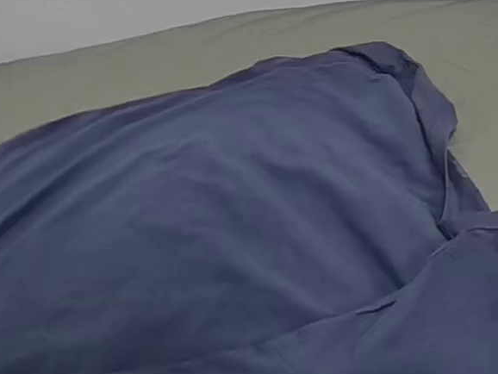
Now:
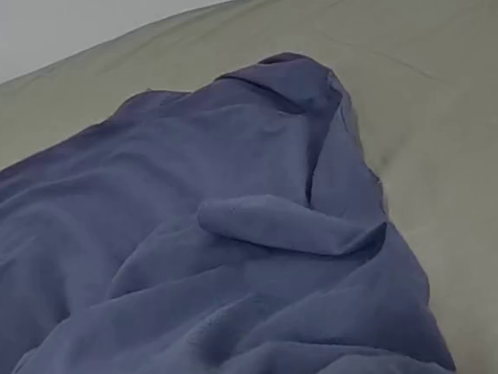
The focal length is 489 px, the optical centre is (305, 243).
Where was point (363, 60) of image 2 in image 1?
[422, 59]
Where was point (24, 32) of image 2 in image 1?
[103, 8]
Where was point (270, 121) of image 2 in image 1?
[380, 79]
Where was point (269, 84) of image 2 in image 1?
[372, 59]
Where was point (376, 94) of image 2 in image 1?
[435, 78]
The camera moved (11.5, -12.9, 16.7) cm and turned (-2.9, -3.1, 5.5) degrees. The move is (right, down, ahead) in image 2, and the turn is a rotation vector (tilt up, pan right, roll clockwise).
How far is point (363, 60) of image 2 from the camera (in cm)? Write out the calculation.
Match in image 1: (422, 59)
Lens distortion: too large to triangulate
Estimated depth ~ 45.8 cm
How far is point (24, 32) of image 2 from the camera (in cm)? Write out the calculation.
Match in image 1: (103, 8)
Lens distortion: too large to triangulate
Estimated depth ~ 90.2 cm
